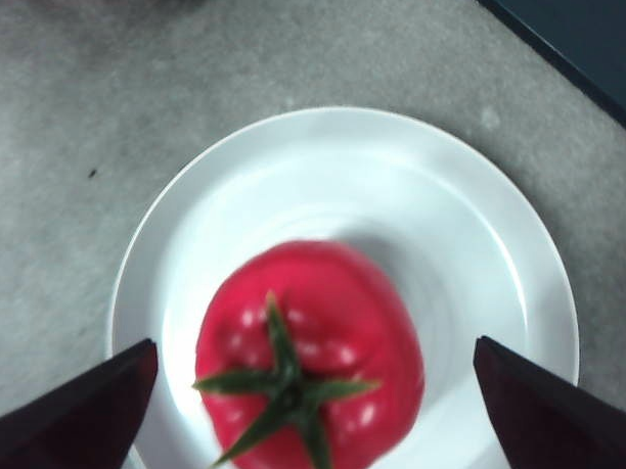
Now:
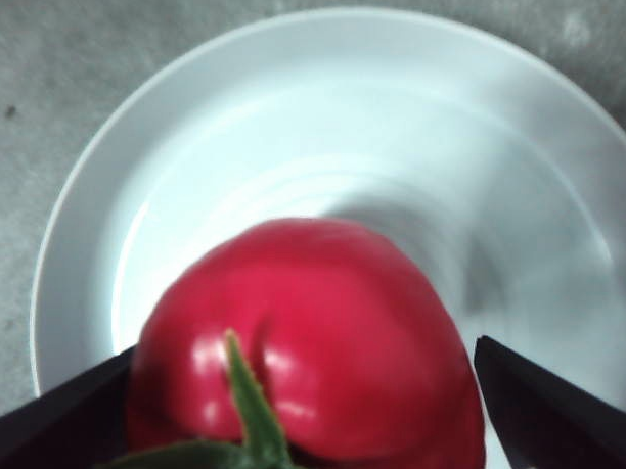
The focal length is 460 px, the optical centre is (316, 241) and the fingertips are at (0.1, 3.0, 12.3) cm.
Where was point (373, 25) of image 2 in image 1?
[353, 117]
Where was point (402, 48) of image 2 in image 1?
[372, 132]
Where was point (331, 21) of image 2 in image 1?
[326, 114]
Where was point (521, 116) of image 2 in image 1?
[450, 176]
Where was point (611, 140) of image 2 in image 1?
[508, 190]
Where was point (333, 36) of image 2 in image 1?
[327, 123]
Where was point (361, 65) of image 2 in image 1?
[345, 142]
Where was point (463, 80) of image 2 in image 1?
[412, 153]
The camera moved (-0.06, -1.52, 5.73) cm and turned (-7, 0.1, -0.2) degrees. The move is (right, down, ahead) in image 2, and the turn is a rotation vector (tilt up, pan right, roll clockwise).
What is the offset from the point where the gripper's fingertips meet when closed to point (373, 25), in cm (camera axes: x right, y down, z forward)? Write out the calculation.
Match in image 1: (353, 117)
Lens distortion: small
Corrected for the turn = (353, 117) rotated by (7, -0.1, 0.2) degrees = (354, 55)
Parallax in y = 55 - 25 = 30 px
Pixels from centre = 55 - 241 = -186 px
Depth = (focal length * move down - pixels from centre * move ahead) / parallax = (460 * (-1.52) - (-186) * 5.73) / 30 = (-699.2 - (-1065.78)) / 30 = 366.58 / 30 = 12.2 cm
Right of the camera = (x - centre x) * depth / focal length = (373 - 316) * 12.2 / 460 = 1.5 cm
Down from the camera = (y - centre y) * depth / focal length = (25 - 241) * 12.2 / 460 = -5.7 cm
Offset = (right, down, depth) - fingertips = (1.5, -5.7, 12.2) - (0.1, 3.0, 12.3) = (1.4, -8.7, -0.1) cm
If I closed now, would that point be between the fingertips? no
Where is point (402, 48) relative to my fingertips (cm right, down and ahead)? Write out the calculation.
Match in image 1: (372, 132)
Lens distortion: small
Corrected for the turn = (372, 132) rotated by (7, -0.1, 0.2) degrees = (374, 71)
Parallax in x = 374 - 402 = -28 px
Pixels from centre = 374 - 316 = 58 px
Depth = (focal length * move right - pixels from centre * move ahead) / parallax = (460 * (-0.06) - 58 * 5.73) / (-28) = (-27.6 - 332.34) / (-28) = -359.94 / (-28) = 12.9 cm
Right of the camera = (x - centre x) * depth / focal length = (402 - 316) * 12.9 / 460 = 2.4 cm
Down from the camera = (y - centre y) * depth / focal length = (48 - 241) * 12.9 / 460 = -5.4 cm
Offset = (right, down, depth) - fingertips = (2.4, -5.4, 12.9) - (0.1, 3.0, 12.3) = (2.3, -8.4, 0.6) cm
If I closed now, would that point be between the fingertips? no
